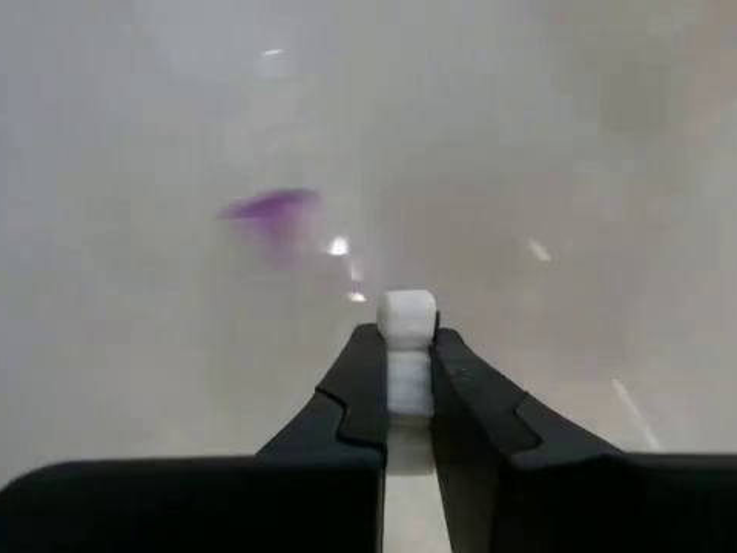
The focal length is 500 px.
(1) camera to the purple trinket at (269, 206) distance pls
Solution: 14.8 cm
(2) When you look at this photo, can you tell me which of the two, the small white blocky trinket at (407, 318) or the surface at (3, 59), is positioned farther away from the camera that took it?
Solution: the surface at (3, 59)
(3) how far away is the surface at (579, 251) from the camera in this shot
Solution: 13.8 cm
